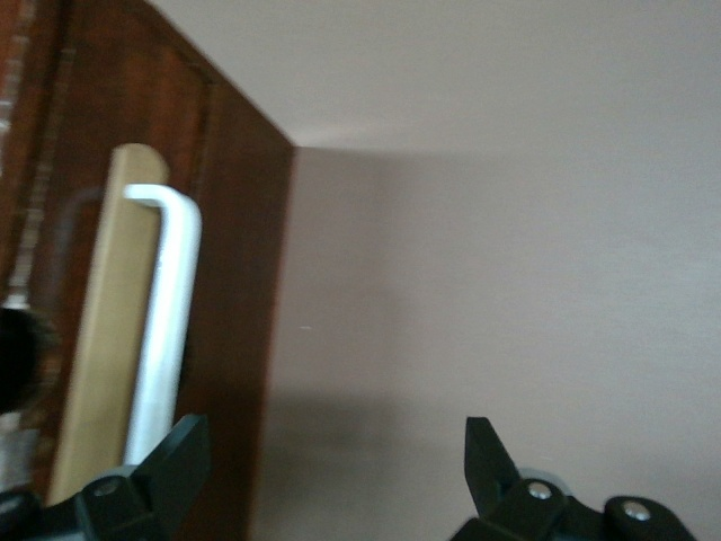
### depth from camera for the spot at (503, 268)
29.8 cm

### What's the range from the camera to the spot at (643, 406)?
26.0 cm

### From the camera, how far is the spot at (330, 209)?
34.6 cm

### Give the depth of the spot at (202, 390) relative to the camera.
26.3 cm

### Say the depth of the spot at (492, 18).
33.0 cm

